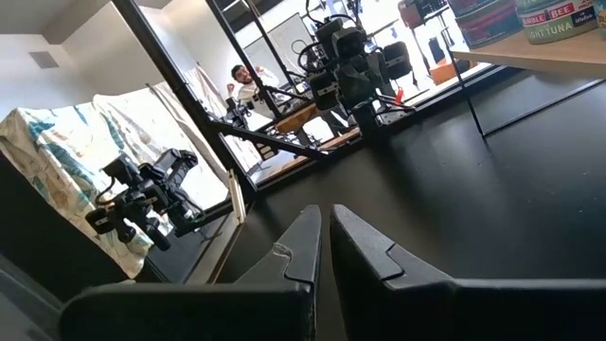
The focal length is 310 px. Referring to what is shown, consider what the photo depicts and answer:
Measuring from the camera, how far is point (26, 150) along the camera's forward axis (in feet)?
7.17

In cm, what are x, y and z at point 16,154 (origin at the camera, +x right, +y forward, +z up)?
(-204.0, 218.3, 10.7)

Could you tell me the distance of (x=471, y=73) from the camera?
71.5cm

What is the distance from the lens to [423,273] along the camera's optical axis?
0.203 feet

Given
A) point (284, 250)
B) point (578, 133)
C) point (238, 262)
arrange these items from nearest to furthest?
point (284, 250) → point (578, 133) → point (238, 262)

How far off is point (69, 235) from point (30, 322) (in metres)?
0.70

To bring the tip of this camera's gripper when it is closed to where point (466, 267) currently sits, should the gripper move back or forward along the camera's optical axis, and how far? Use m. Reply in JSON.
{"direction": "forward", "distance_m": 0.196}

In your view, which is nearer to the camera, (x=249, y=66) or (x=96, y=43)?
(x=249, y=66)

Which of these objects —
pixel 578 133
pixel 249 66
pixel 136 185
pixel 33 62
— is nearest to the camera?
pixel 578 133

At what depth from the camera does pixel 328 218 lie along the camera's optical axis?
0.53 metres

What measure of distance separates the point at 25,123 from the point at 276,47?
201.0cm

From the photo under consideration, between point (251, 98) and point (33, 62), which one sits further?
point (33, 62)

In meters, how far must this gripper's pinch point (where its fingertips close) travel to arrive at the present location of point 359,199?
0.44

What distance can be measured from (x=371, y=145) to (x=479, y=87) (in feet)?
0.88

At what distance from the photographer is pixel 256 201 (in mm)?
833

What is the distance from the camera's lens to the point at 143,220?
77.2 cm

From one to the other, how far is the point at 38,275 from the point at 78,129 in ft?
3.94

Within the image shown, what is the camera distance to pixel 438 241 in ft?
1.15

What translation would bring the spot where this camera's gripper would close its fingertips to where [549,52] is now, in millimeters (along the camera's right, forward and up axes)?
(198, 147, 117)

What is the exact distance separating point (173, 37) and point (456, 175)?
3725mm

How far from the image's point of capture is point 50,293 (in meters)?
2.37

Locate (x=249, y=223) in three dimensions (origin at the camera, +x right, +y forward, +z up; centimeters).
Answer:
(-12.0, 71.4, -12.3)

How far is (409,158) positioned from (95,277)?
9.002ft

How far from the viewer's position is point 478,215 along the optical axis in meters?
0.35

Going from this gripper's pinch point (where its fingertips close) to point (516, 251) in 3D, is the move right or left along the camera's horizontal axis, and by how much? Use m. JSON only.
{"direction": "right", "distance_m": 0.191}

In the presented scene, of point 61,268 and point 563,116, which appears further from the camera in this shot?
point 61,268

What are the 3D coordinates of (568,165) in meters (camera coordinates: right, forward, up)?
(0.305, 0.347, 0.005)
